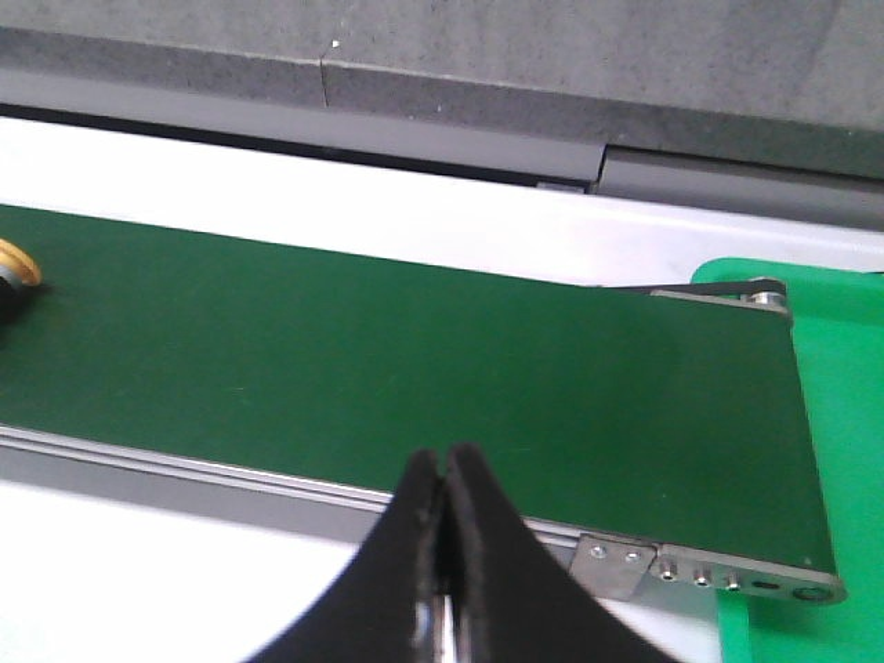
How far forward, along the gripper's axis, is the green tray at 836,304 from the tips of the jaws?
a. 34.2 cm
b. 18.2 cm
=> a
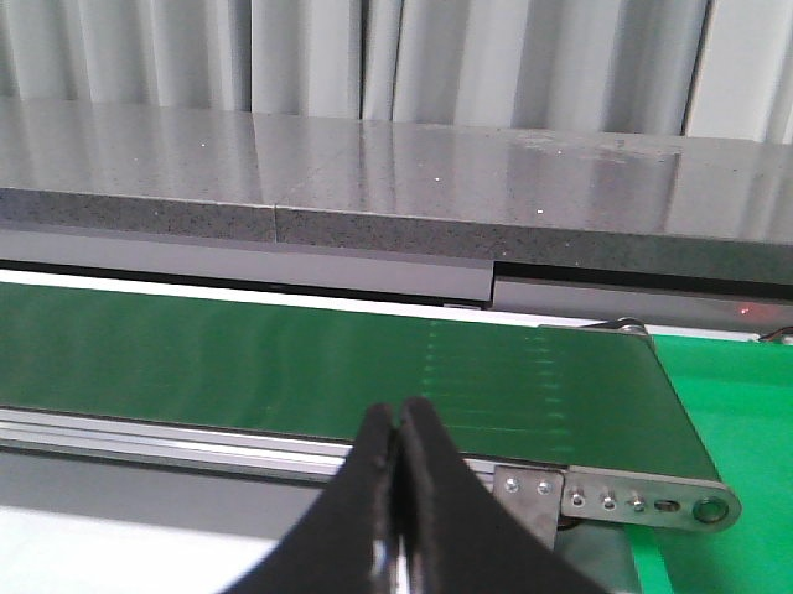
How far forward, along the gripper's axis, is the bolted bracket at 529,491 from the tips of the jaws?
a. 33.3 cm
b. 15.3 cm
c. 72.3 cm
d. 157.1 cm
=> b
